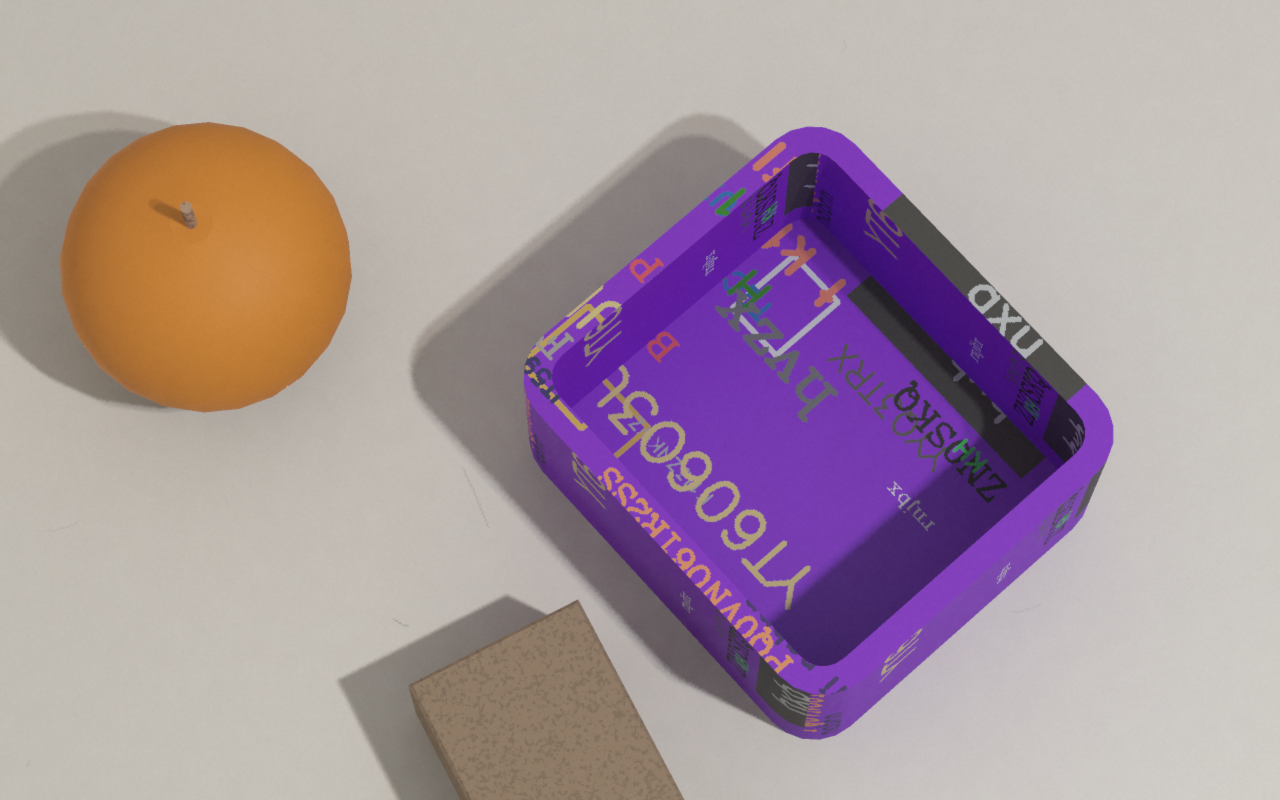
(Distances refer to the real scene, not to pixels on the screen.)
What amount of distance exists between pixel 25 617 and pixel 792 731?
0.172 meters

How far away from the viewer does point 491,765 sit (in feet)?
2.633

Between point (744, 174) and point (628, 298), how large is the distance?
38 mm

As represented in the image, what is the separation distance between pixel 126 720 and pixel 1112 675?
21.7 cm

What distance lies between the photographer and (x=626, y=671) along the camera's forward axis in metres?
0.839

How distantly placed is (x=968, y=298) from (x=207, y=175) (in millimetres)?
165

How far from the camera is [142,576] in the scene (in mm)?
845

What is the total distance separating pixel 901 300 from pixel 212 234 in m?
0.158

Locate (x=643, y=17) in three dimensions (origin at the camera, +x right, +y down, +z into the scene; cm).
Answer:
(0.1, -8.9, 88.4)

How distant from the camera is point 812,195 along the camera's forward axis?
0.851 meters

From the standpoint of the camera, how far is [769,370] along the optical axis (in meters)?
0.856

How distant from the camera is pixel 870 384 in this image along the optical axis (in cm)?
85.5

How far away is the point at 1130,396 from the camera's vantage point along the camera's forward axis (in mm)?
857

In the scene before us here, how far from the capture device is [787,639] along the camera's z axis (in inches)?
32.99

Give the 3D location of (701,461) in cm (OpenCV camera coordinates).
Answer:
(1.4, 1.4, 85.0)

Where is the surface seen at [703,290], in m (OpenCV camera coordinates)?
(0.014, -0.025, 0.857)

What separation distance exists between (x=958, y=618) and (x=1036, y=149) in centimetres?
11.8

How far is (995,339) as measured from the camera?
81.9 cm
